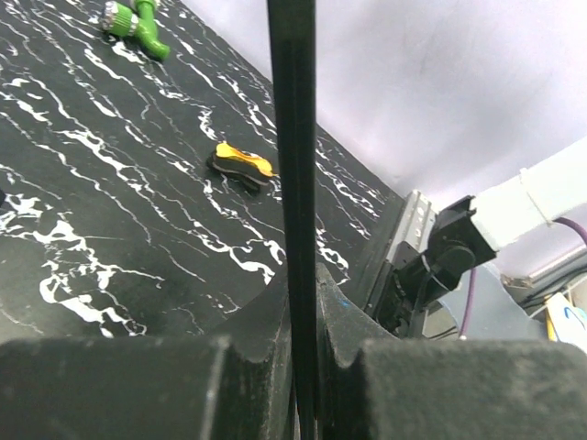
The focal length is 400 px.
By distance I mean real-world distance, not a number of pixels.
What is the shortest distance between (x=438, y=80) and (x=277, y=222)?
15.83 inches

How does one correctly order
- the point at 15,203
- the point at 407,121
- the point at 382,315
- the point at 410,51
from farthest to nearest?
the point at 407,121 → the point at 410,51 → the point at 382,315 → the point at 15,203

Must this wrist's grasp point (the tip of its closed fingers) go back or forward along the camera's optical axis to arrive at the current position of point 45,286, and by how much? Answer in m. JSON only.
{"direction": "forward", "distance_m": 0.144}

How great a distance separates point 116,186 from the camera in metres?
0.384

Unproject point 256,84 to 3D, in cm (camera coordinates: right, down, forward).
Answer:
(-6.3, -23.1, 68.2)

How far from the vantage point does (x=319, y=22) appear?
700 millimetres

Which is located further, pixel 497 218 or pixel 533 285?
pixel 533 285

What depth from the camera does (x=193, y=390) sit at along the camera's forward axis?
3.1cm

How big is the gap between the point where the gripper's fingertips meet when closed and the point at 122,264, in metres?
0.240

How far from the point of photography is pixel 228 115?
22.65 inches

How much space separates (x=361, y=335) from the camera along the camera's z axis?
0.259 feet

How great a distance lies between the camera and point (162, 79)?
21.11 inches

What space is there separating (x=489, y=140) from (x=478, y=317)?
306 millimetres

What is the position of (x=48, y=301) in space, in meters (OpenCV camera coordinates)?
(-0.175, 0.058, 0.288)

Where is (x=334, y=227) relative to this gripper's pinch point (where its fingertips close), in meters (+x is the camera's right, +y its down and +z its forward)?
(0.053, -0.008, 0.399)

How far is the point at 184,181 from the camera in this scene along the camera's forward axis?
44.1cm

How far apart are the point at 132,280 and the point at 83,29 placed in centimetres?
36.0

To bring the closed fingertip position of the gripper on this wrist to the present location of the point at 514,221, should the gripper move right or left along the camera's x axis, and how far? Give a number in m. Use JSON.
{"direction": "right", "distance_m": 0.234}

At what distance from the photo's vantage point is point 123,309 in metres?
0.314

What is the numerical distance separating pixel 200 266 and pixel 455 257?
0.283m

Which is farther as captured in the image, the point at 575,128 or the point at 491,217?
the point at 575,128

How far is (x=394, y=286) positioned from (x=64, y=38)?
0.507 metres

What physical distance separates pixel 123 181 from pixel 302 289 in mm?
360

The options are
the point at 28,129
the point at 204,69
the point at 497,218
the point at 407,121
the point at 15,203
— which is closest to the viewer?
the point at 15,203

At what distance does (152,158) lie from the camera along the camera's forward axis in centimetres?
43.6

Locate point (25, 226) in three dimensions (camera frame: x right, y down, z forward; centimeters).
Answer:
(-20.7, 0.5, 31.2)

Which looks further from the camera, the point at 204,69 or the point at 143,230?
the point at 204,69
